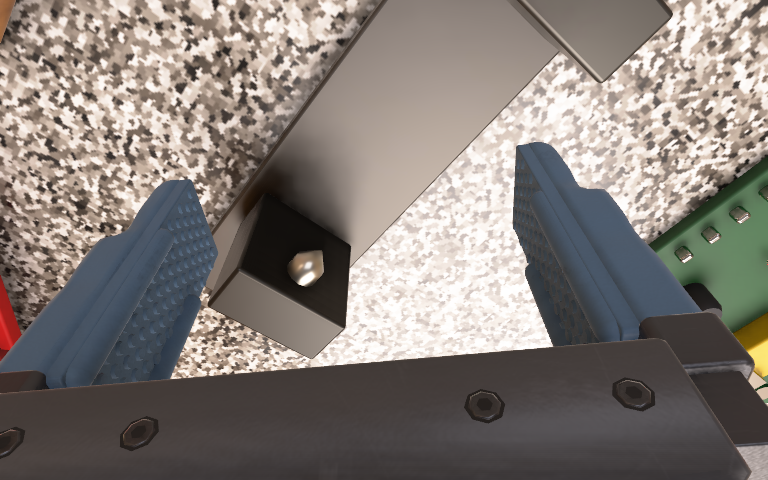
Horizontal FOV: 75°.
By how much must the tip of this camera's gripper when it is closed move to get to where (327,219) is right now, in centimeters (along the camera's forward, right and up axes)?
(13.4, -2.4, 0.0)

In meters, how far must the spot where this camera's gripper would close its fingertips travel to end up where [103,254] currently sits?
0.07

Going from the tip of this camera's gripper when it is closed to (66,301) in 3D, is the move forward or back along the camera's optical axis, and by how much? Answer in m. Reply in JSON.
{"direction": "back", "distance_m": 0.050}

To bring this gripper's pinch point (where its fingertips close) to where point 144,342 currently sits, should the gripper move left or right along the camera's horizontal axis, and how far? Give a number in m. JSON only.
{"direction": "left", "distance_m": 0.047}

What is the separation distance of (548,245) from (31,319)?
36.6 centimetres

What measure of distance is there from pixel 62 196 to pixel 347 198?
0.17 meters

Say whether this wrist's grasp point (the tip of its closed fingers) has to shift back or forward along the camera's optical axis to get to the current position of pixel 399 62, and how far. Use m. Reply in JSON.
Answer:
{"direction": "forward", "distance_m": 0.084}

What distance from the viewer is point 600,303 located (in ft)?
0.29

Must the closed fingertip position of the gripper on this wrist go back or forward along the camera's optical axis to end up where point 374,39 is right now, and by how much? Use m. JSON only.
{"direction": "forward", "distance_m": 0.078}

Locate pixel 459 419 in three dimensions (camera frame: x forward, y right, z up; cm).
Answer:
(5.9, 0.9, -2.1)

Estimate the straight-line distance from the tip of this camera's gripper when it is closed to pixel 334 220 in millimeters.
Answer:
136

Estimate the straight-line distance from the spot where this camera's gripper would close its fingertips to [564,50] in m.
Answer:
0.09

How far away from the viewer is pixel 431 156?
26.5cm

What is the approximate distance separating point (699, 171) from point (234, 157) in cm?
26.5

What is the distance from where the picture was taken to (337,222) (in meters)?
0.29

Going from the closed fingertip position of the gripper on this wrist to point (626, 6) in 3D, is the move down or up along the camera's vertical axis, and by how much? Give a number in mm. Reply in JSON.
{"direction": "up", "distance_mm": 64}

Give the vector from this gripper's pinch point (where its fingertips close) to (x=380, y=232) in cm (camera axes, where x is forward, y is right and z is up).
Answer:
(13.9, 0.6, -0.7)

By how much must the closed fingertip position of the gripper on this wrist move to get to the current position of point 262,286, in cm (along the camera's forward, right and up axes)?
(7.1, -4.7, -3.3)

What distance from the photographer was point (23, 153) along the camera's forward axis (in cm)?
27.3

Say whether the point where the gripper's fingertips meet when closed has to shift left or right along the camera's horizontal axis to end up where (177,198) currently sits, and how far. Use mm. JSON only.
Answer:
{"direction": "left", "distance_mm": 49}
